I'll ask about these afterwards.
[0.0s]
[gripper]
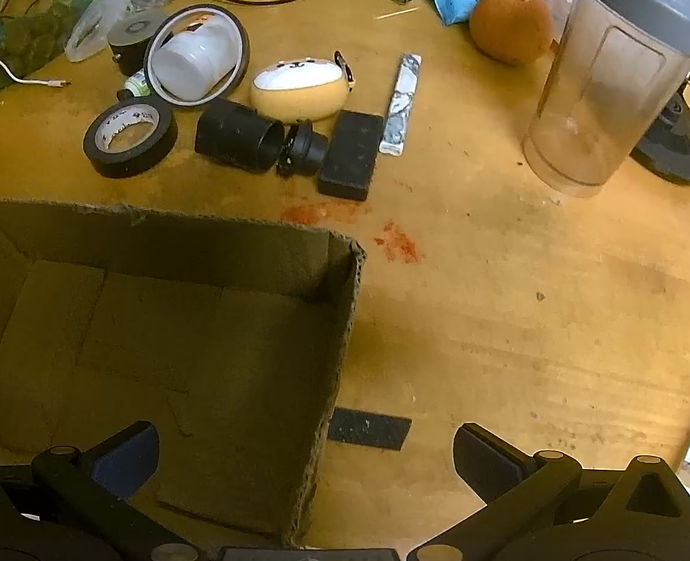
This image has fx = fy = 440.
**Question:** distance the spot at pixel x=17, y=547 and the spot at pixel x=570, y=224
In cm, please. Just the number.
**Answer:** 33.3

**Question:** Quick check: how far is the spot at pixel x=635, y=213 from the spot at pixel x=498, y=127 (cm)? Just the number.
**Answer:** 12.8

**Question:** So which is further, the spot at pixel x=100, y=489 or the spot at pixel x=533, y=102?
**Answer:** spot at pixel x=533, y=102

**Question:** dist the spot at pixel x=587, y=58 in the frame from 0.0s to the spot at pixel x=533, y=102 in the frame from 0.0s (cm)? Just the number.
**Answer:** 13.9

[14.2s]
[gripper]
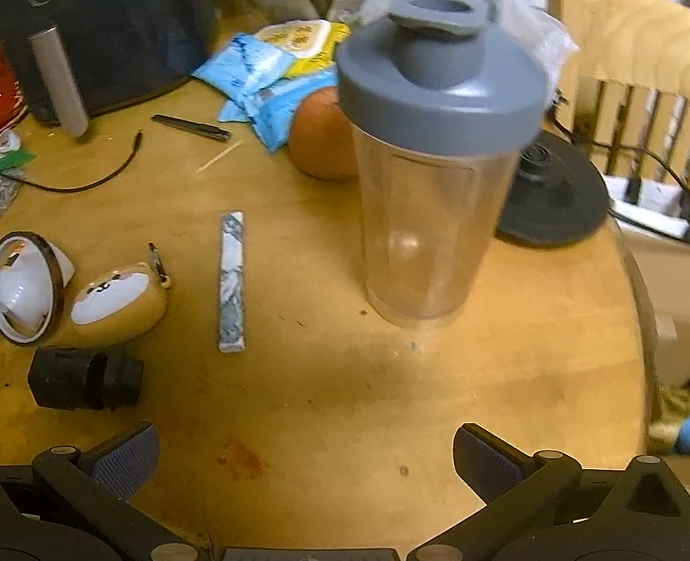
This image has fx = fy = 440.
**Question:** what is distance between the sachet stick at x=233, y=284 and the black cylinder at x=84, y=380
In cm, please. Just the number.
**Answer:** 12.1

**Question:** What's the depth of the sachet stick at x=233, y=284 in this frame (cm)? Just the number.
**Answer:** 30.8

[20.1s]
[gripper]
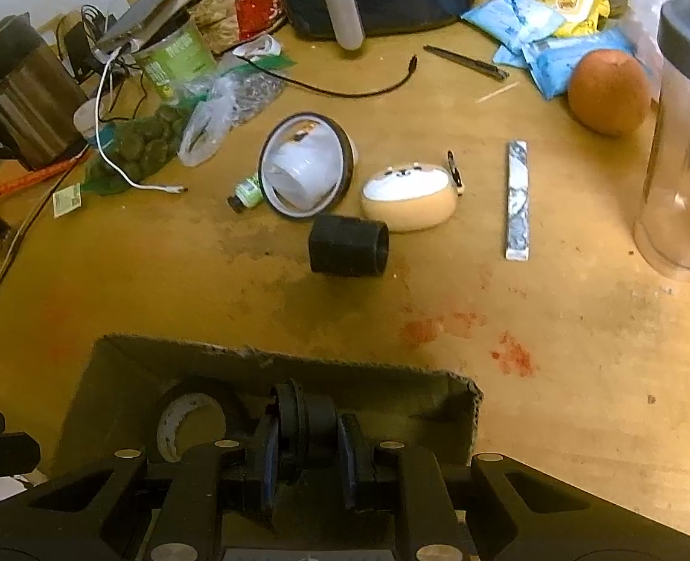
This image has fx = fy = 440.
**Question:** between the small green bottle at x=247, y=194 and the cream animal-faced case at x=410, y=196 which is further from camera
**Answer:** small green bottle

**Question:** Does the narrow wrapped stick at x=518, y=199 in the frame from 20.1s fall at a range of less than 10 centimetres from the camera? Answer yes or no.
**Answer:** no

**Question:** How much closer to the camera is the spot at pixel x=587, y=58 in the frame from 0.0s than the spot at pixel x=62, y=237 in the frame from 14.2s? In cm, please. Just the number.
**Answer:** 14.9

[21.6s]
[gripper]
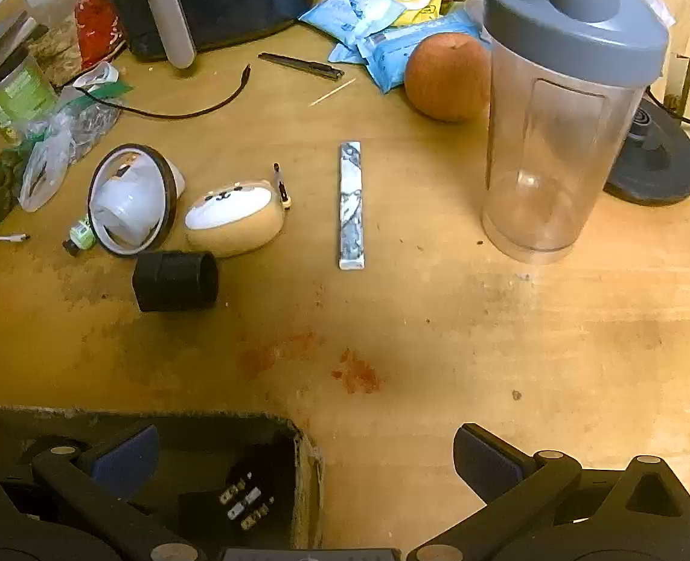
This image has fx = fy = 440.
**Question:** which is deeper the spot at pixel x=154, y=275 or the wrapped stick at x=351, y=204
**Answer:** wrapped stick at x=351, y=204

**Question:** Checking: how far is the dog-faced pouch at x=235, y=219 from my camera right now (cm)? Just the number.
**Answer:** 28.7

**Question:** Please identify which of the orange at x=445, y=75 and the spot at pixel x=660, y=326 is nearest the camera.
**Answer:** spot at pixel x=660, y=326

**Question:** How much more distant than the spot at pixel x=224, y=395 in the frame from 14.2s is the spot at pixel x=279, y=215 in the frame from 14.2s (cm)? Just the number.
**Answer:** 8.7

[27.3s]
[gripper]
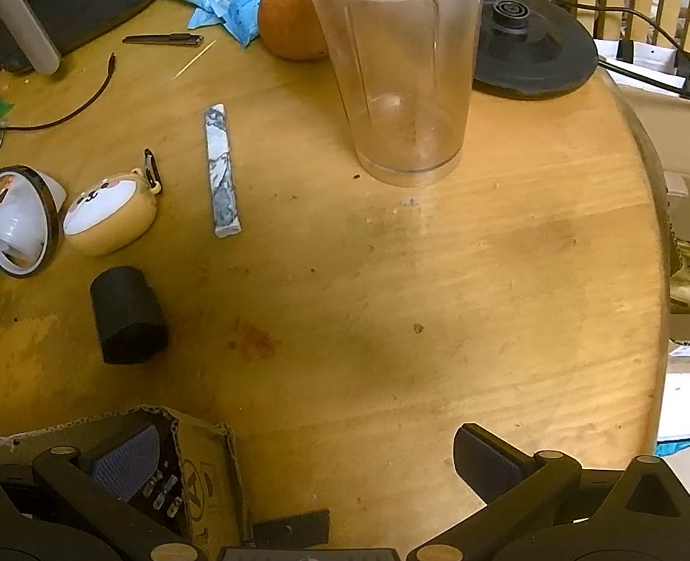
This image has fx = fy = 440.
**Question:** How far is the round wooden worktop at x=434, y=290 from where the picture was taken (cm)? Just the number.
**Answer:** 25.3

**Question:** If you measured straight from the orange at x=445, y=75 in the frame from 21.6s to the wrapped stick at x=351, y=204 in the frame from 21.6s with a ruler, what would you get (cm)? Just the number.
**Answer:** 13.5

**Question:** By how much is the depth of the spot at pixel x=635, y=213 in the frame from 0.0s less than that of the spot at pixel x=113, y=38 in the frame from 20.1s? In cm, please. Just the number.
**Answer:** 13.6

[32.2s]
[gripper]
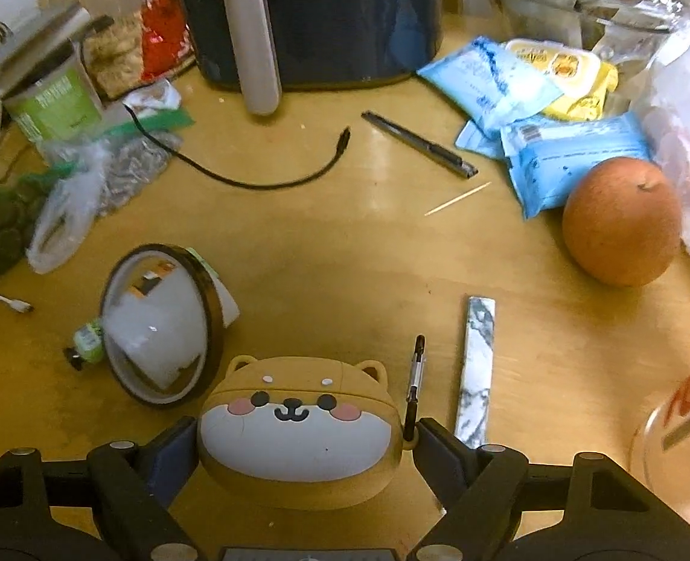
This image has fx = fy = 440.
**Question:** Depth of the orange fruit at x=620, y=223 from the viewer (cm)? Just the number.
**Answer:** 21.8

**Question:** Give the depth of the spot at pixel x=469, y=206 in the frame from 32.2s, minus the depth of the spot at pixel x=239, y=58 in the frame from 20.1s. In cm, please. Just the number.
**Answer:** -25.1

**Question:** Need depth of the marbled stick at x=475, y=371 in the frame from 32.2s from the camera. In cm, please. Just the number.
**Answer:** 22.1

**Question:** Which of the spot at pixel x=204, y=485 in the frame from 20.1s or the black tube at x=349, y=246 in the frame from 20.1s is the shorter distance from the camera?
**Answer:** spot at pixel x=204, y=485 in the frame from 20.1s

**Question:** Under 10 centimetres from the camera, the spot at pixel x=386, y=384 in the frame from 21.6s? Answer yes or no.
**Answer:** no

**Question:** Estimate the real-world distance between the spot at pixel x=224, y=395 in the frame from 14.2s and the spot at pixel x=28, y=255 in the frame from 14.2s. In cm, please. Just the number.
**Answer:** 18.8

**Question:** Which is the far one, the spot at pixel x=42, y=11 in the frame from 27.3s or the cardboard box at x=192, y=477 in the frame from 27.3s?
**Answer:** spot at pixel x=42, y=11 in the frame from 27.3s

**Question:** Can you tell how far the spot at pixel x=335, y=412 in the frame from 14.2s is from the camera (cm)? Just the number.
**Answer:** 26.2

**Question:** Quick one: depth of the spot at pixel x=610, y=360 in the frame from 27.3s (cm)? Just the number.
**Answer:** 22.3

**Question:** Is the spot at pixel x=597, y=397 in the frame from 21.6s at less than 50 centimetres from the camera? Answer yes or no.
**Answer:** yes

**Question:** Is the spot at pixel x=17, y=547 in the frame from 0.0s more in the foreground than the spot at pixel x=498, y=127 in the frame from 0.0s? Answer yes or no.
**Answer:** yes

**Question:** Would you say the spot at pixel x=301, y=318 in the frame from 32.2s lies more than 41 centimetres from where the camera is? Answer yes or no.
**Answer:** no

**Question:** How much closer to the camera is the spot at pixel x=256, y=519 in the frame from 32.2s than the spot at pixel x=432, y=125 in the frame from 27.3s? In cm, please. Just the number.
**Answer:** 3.5

